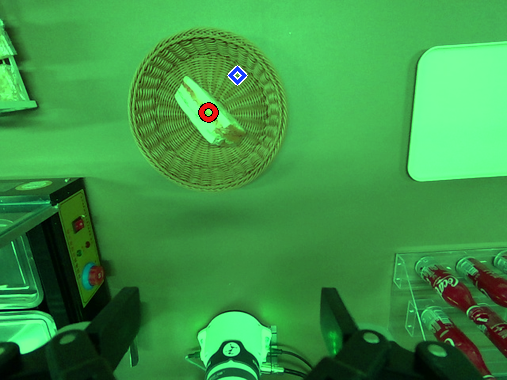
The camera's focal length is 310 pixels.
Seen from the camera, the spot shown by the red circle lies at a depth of 51.8 cm.
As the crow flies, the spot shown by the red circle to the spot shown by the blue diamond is 11.5 cm.
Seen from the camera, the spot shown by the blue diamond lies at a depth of 58.1 cm.
